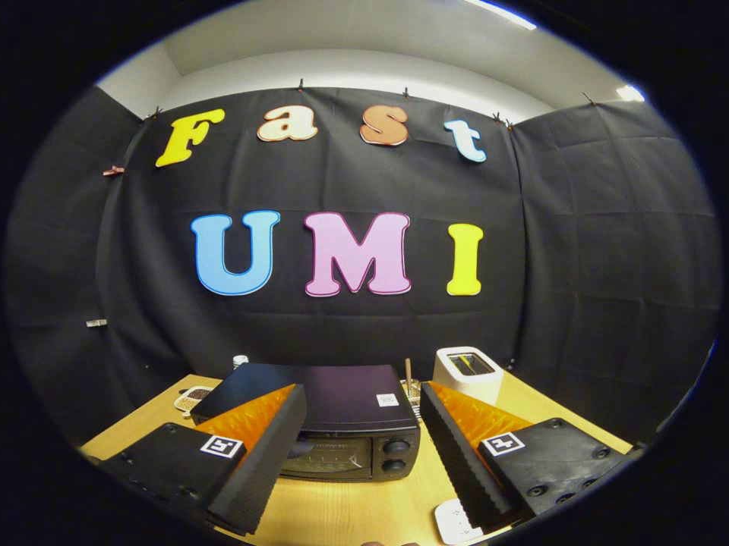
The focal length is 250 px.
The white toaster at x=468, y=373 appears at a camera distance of 48.0cm.
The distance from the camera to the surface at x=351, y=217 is 85.2cm.
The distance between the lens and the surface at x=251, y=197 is 78.7cm.
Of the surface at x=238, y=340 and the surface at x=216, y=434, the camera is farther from the surface at x=238, y=340.
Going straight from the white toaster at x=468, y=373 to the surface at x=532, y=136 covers 137.1cm.
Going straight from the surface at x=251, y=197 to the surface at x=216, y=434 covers 88.3cm.
